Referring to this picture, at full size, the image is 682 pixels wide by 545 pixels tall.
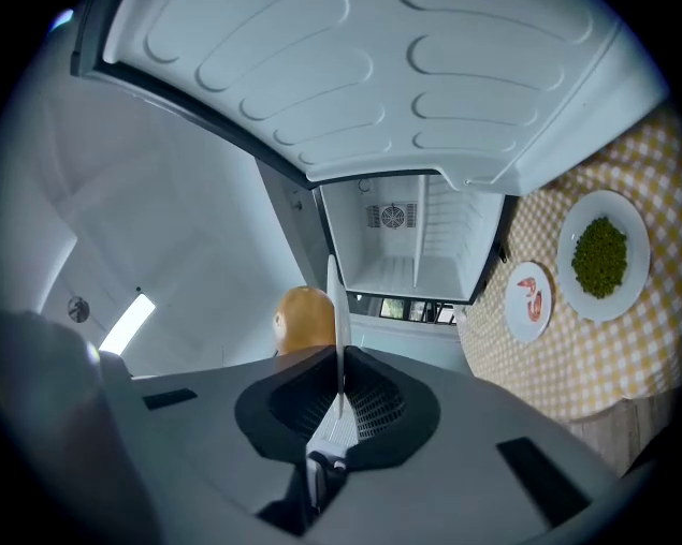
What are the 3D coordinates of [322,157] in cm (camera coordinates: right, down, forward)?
(-2.9, -18.2, 22.2)

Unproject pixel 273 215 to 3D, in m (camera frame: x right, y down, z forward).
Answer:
(-0.652, -0.551, 1.444)

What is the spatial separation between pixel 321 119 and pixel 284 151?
0.09m

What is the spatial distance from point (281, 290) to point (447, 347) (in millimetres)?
2315

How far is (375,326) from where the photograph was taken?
5.926ft

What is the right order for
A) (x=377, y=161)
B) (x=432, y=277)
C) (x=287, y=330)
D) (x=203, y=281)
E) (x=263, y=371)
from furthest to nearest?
(x=203, y=281) > (x=432, y=277) > (x=377, y=161) > (x=287, y=330) > (x=263, y=371)

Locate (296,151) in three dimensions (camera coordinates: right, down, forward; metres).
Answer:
(-0.067, -0.183, 0.207)

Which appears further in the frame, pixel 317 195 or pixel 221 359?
pixel 221 359

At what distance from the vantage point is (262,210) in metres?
1.46

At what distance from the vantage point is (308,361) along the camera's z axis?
0.274 ft

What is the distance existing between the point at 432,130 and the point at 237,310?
2.96 metres

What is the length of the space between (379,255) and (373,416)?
62.9 centimetres

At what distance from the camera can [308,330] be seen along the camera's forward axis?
127mm

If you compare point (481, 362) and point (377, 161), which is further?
point (481, 362)

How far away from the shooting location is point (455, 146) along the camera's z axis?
15.5cm

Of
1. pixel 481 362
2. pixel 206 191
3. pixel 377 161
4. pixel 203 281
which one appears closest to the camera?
pixel 377 161

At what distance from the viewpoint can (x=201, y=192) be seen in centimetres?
154.8

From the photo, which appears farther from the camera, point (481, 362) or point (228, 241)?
point (228, 241)

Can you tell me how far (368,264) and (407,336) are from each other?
1402mm

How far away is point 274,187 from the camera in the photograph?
133.9 cm

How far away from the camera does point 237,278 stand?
2.38 meters

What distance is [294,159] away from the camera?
22.7 cm

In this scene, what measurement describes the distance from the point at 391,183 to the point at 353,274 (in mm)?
343
